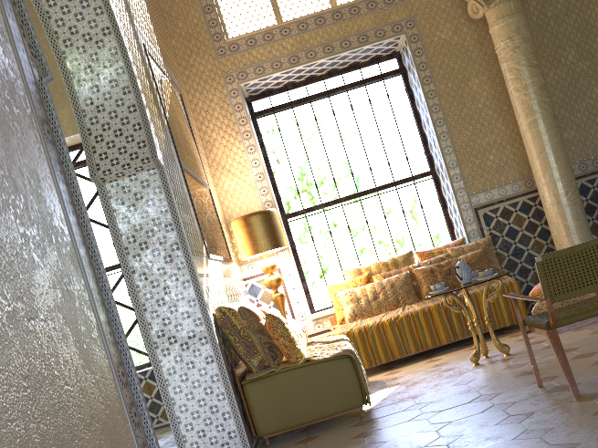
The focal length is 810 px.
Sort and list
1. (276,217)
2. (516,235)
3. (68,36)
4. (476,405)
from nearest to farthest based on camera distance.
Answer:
1. (476,405)
2. (68,36)
3. (276,217)
4. (516,235)

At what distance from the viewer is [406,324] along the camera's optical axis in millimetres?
11687

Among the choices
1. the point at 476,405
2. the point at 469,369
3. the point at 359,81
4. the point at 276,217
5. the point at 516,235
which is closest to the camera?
the point at 476,405

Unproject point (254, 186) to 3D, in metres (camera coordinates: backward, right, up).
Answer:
(-13.25, -0.72, 0.60)

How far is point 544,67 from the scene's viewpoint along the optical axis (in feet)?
43.4

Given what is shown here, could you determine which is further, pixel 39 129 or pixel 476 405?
pixel 476 405

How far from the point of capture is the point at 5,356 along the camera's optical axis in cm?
307

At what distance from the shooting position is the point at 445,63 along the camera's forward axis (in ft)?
43.6

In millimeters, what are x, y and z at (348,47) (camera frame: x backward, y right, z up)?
(-13349, 805, 2841)

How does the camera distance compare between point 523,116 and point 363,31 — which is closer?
point 523,116

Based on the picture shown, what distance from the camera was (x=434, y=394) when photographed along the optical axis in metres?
8.58

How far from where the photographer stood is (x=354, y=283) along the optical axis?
12630 millimetres

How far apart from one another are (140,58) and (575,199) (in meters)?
6.80

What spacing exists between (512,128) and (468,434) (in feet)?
25.8

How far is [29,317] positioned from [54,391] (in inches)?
13.1

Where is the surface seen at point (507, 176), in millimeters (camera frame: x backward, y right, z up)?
(-13120, 3379, 766)

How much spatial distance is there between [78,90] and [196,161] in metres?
3.41

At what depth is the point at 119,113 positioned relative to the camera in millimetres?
8267

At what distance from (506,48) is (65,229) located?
9.56m

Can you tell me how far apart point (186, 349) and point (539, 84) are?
7.18 metres

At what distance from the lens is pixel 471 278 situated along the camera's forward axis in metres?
9.85

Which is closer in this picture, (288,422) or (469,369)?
(288,422)

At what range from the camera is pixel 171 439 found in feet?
37.3
